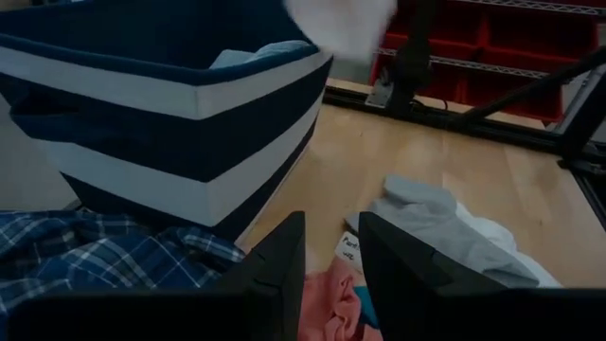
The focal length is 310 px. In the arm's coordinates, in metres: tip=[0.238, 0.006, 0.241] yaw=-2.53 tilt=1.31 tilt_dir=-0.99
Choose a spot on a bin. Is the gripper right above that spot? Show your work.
Bin: at (162, 124)
Spot straight below the gripper: below the image
Gap right in the image ≈ -0.116 m
Gap up in the image ≈ 0.133 m
Image right, in the arm's axes = (cos(yaw), sin(yaw)) = (cos(-2.53), sin(-2.53)) = (-0.819, -0.574)
Image up, in the arm's axes = (-sin(yaw), cos(yaw)) = (0.574, -0.819)
Move = gap right · image right + gap up · image up = -0.116 · (-0.819, -0.574) + 0.133 · (0.574, -0.819) = (0.171, -0.042) m
New position = tip + move = (0.238, 0.006) + (0.171, -0.042) = (0.409, -0.036) m
Length of the move = √(0.171² + (-0.042)²) = 0.176 m
Lined up (within 0.02 m)? 0.176 ≥ 0.02, so no
